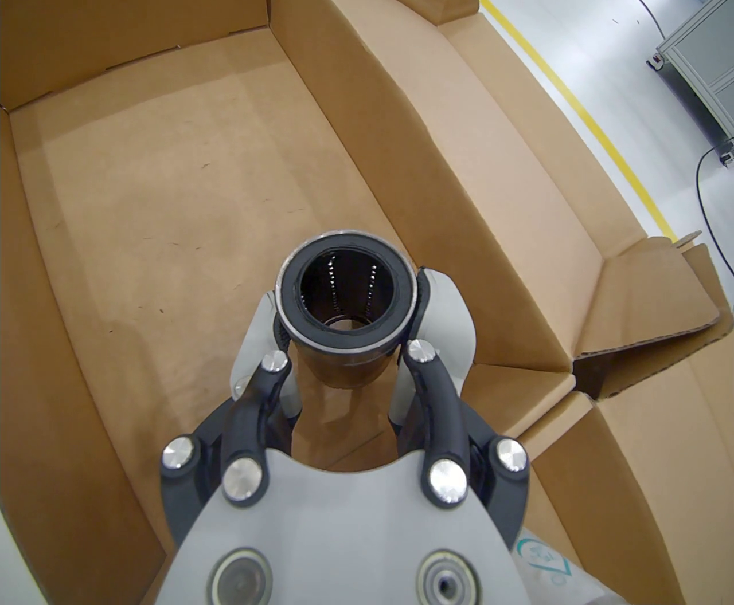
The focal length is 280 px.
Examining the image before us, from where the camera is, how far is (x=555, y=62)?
1.304 meters

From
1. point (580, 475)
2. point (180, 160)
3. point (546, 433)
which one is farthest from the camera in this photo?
point (180, 160)

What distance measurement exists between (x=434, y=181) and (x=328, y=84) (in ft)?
0.356

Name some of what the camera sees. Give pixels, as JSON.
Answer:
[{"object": "linear bearing", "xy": [347, 298]}]

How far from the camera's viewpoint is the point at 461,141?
14.4cm

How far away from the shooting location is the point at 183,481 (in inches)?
2.47

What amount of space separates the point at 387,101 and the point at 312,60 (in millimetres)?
83

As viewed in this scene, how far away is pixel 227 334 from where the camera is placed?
0.516 ft

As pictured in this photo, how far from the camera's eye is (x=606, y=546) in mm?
137

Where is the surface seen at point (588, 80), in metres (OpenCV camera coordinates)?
(1.256, -1.142, 1.337)

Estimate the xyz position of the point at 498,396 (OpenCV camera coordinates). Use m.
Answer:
(0.067, 0.050, 0.127)

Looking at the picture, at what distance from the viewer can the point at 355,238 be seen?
0.113 m

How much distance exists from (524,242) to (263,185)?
15.9cm

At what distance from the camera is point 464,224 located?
13.5cm

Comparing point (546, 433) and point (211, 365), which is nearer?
point (546, 433)

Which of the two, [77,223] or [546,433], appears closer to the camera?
[546,433]

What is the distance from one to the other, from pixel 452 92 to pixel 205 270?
0.640 feet

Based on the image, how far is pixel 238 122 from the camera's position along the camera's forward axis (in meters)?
0.187
